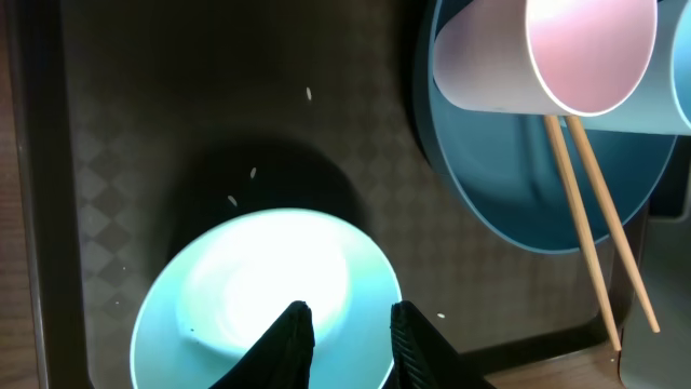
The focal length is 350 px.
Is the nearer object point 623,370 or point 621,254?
point 621,254

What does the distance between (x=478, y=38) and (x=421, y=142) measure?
61mm

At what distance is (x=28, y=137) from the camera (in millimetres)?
151

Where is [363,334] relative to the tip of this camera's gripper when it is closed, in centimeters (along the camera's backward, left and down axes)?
(-9.6, -0.9, 4.2)

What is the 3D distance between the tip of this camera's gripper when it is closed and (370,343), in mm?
101

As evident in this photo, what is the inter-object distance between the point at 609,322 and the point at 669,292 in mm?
129

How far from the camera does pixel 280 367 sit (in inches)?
2.64

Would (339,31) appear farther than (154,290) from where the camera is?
Yes

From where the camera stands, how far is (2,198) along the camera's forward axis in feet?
0.500

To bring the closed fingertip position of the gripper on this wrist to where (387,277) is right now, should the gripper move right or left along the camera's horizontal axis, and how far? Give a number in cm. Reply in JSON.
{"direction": "right", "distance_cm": 2.0}

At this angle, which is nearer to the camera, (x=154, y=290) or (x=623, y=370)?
(x=154, y=290)

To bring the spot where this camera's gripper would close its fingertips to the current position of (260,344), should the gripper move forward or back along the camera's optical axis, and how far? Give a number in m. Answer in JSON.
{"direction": "back", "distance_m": 0.025}

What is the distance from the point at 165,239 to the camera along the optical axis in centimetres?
17.5

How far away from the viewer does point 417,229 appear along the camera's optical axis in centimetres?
22.6

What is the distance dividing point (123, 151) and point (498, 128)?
222mm

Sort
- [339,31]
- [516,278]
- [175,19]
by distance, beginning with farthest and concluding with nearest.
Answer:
1. [516,278]
2. [339,31]
3. [175,19]

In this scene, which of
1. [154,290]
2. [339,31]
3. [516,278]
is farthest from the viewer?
[516,278]

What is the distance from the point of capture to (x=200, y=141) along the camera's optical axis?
0.574ft

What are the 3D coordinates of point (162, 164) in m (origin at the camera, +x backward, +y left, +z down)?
(-0.170, 0.091, -0.015)

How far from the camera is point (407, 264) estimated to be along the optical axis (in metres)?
0.227

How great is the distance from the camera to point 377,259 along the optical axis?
168 millimetres

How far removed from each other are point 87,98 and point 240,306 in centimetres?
12.4

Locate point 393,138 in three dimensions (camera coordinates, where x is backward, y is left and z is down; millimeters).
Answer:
(-212, -27, -34)

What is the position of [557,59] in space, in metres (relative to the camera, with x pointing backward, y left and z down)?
(-0.179, -0.108, -0.070)

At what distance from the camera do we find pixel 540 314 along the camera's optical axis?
0.909 feet

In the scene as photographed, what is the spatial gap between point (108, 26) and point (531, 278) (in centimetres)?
30.7

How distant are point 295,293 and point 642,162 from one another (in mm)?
252
